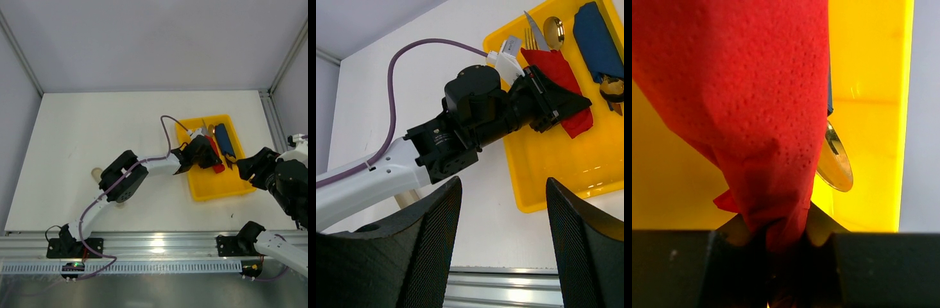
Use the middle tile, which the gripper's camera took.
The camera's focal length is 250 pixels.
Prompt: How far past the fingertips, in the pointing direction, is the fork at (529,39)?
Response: I'd say 41.4 cm.

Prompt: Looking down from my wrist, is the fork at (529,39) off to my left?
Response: nope

